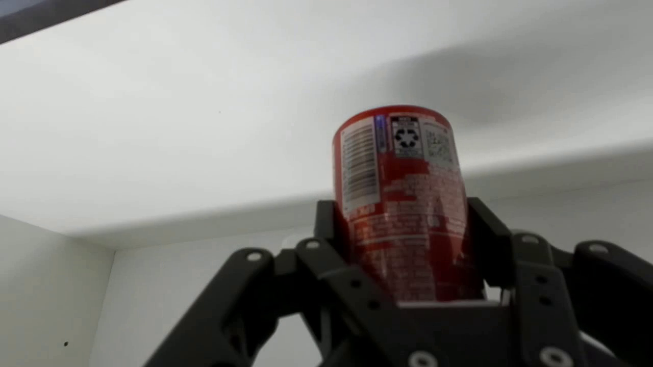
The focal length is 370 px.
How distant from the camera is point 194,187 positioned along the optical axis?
1.161ft

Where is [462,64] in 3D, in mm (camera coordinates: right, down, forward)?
(78, -67, 218)

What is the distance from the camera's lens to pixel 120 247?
0.511 m

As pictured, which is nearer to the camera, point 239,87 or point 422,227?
point 422,227

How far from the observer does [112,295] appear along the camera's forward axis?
50.0 centimetres

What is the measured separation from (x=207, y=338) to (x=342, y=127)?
105mm

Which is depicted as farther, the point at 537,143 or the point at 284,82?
the point at 537,143

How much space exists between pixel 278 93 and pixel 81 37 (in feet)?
0.354

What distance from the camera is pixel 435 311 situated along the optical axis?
93mm

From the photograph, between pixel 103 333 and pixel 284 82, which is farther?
pixel 103 333

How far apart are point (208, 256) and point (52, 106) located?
0.906 ft

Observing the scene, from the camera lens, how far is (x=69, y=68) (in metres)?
0.214

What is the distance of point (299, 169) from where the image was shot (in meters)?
0.329

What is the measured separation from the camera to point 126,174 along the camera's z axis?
1.078 ft

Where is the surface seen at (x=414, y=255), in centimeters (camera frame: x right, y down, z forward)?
(2.9, 2.6, 12.6)

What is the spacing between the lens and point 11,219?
41.5cm

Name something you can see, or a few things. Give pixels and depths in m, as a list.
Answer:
- white shelf [168,137]: 0.279 m

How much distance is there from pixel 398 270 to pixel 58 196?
37.9 centimetres
